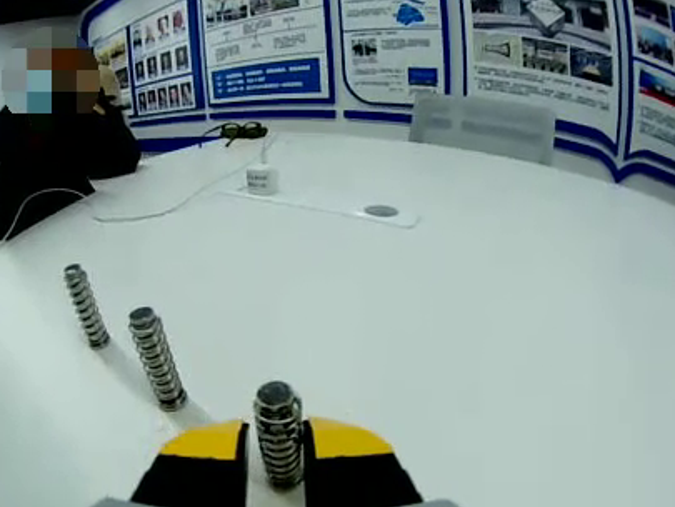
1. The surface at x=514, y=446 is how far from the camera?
~137mm
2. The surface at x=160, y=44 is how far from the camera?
~2600mm
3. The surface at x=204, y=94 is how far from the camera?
~2658mm
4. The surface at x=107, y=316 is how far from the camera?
~218mm
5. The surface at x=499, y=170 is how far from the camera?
~677mm
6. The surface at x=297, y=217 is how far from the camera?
~400mm
